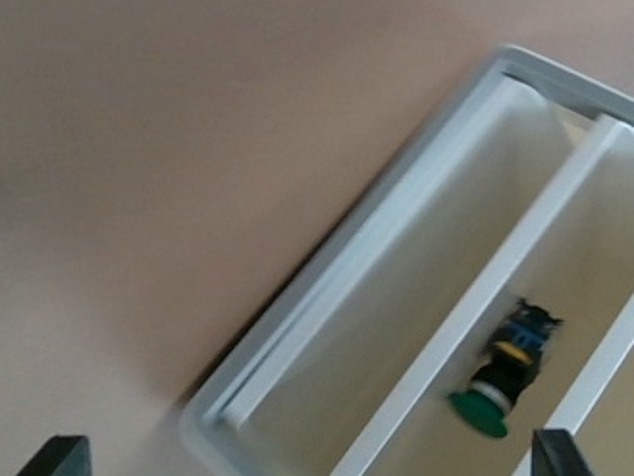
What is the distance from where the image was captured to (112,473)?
14.70 inches

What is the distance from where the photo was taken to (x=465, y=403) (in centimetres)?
43.6

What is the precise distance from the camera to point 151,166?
0.273m

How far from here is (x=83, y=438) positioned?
0.156 m

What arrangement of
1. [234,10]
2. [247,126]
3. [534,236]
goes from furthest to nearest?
1. [534,236]
2. [247,126]
3. [234,10]

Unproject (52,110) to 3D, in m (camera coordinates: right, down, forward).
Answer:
(-0.079, -0.039, 0.227)

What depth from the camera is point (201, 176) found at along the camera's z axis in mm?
298

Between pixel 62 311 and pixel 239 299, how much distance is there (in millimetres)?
109

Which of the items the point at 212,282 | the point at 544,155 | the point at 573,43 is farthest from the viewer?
the point at 573,43

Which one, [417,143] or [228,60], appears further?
[417,143]

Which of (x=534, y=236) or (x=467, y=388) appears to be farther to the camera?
(x=467, y=388)

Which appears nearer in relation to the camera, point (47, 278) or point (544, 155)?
point (47, 278)

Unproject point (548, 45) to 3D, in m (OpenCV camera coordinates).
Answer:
(0.160, -0.133, 0.497)

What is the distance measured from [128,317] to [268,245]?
8.1 cm

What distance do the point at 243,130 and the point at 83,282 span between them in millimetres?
84

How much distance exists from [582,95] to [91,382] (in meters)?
0.291

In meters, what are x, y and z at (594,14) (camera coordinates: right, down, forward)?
(0.210, -0.169, 0.539)

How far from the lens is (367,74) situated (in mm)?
347

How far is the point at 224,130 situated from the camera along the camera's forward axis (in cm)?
29.2

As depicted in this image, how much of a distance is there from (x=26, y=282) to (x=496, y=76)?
11.08 inches

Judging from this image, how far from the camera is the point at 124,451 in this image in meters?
0.373

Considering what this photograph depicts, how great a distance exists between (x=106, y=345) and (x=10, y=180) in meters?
0.104

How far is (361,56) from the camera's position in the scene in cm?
33.5
